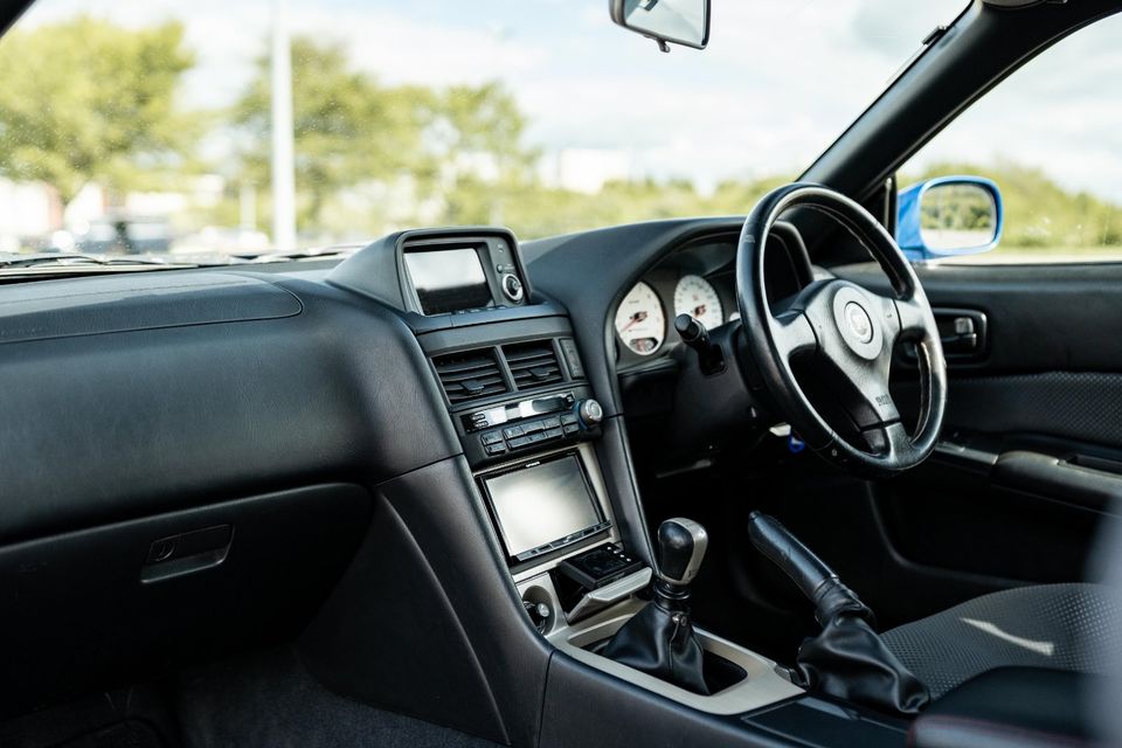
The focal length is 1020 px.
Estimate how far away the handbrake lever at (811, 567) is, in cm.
176.1
